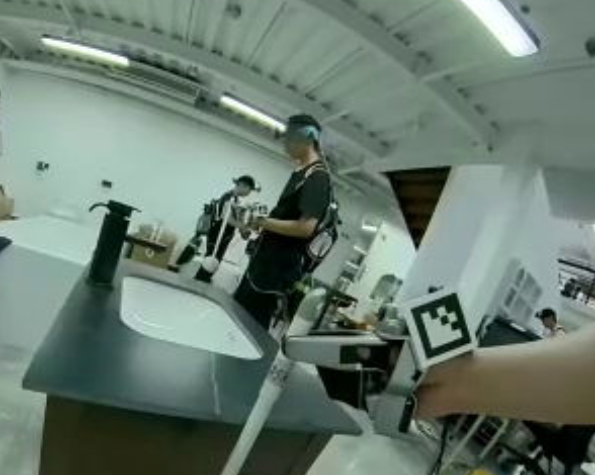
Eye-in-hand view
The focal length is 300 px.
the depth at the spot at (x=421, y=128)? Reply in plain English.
Approximately 3.65 m.
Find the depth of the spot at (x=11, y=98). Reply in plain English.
3.43 m from the camera.
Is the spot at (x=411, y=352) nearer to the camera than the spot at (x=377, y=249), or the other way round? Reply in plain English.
Going with the spot at (x=411, y=352).
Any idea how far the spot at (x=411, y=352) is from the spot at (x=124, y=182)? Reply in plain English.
Around 4.94 m.
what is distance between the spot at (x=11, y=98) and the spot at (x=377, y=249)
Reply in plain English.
5.87 m or so.
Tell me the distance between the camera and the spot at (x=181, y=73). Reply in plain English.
The depth is 4.10 m.
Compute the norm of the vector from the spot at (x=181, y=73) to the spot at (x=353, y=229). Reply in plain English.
Roughly 3.37 m.
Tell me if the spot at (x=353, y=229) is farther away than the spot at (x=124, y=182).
Yes
